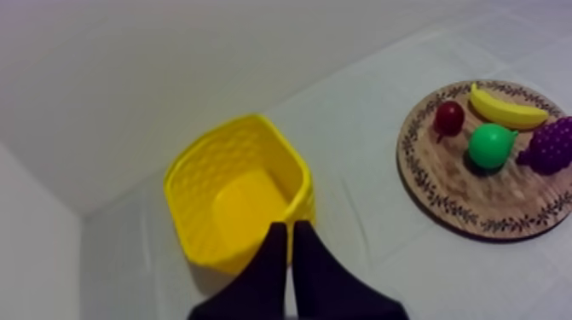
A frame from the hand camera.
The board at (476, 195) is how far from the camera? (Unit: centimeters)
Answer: I'd say 41.7 cm.
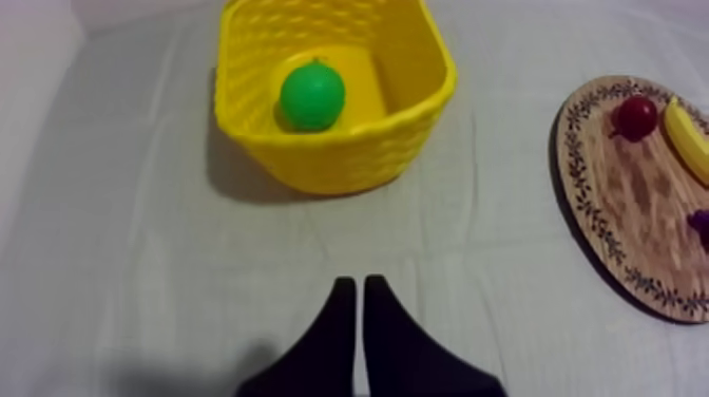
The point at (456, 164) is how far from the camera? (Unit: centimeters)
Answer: I'd say 40.1 cm.
